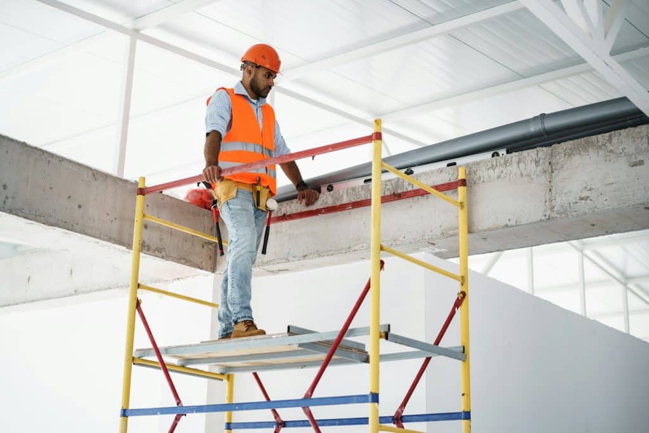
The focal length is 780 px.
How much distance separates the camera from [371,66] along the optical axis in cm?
1076

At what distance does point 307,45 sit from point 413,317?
149 inches

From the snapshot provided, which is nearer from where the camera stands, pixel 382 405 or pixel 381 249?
pixel 381 249

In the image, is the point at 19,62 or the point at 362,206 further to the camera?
the point at 19,62

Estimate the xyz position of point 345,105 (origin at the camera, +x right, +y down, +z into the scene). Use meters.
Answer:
(0.32, -1.71, 12.06)

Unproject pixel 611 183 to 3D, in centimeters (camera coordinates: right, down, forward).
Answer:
(241, -28, 659)

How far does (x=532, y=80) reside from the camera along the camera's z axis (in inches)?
421

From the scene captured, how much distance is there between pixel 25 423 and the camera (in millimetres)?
13891

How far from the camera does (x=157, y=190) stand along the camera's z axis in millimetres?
7094

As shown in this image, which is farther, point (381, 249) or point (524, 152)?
point (524, 152)

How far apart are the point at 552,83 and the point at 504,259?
10985mm

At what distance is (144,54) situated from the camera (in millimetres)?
10562

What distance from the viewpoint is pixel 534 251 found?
1970 cm

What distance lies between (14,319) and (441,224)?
34.8 feet

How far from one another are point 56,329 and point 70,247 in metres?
7.11

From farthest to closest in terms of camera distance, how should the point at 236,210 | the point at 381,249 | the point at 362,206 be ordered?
the point at 362,206 → the point at 236,210 → the point at 381,249

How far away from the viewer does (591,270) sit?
76.6 feet

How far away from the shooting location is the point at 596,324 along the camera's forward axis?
13.3 meters

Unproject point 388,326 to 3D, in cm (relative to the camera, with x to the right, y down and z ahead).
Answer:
(43, 74, 529)

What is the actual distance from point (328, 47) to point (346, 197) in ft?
9.83

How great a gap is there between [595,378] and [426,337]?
5281 mm

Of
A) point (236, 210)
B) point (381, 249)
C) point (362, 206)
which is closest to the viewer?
point (381, 249)

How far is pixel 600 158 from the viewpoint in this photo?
6695 millimetres
